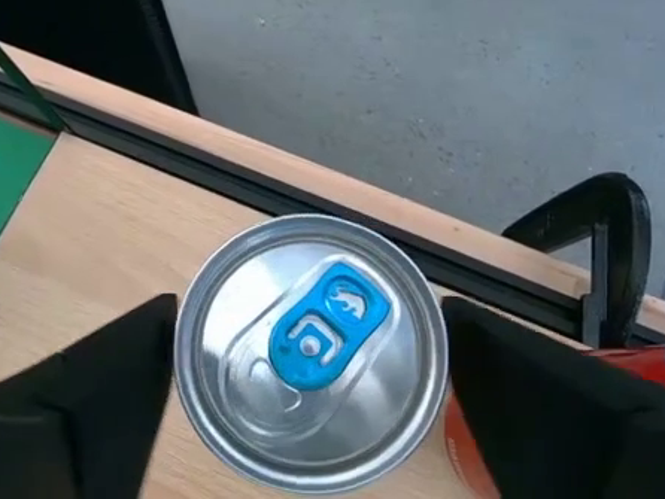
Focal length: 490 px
From the fingertips, the distance to the blue-tabbed can at x=309, y=353 comes to 2.4 cm.
